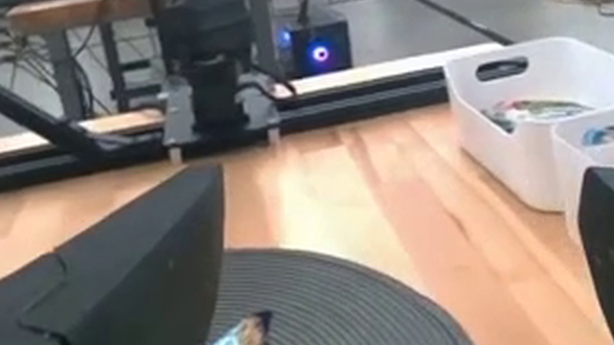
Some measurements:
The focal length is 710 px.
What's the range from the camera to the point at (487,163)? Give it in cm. Approximately 62.1 cm
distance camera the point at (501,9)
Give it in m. Approximately 4.152 m
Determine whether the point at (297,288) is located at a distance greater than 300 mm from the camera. Yes
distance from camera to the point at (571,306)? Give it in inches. Approximately 17.8 in
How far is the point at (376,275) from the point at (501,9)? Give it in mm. Approximately 3954 mm
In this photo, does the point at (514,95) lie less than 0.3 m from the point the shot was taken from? No
